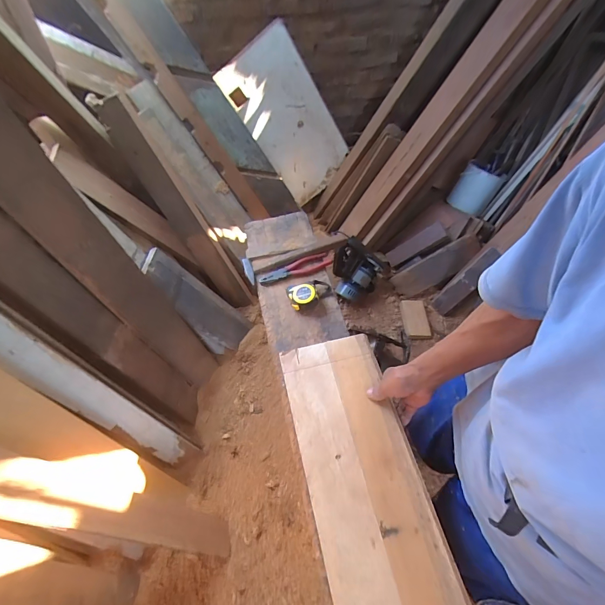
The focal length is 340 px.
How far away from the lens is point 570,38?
4.258 ft

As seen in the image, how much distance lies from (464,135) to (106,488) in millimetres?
1605

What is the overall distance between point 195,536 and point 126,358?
462 millimetres

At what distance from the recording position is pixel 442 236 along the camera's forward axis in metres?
1.434

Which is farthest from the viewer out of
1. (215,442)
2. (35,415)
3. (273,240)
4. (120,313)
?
(215,442)

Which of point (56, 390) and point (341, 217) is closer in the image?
point (56, 390)

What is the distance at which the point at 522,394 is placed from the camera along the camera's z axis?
341 mm

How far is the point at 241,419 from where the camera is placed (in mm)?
1126

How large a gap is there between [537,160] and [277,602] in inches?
68.54

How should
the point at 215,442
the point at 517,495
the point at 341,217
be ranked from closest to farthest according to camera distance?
the point at 517,495 < the point at 215,442 < the point at 341,217

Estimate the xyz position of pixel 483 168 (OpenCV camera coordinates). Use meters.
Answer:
(0.791, -0.585, 1.489)

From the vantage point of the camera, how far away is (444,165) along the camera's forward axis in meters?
1.445

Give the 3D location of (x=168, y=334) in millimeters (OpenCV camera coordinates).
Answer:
(-392, 94, 994)

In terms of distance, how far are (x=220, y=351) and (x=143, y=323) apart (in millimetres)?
371

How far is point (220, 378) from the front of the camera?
1.192 m

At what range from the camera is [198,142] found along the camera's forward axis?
3.689 ft

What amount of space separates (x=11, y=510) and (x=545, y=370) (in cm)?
73.8

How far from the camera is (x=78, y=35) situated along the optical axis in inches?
36.83

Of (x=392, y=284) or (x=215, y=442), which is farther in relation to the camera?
(x=392, y=284)

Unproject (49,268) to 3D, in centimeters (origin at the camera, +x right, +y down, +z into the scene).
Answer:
(-50.6, -6.7, 68.0)

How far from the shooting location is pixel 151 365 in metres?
0.943

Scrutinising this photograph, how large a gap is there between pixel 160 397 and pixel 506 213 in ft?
5.050

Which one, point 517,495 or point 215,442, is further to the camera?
point 215,442
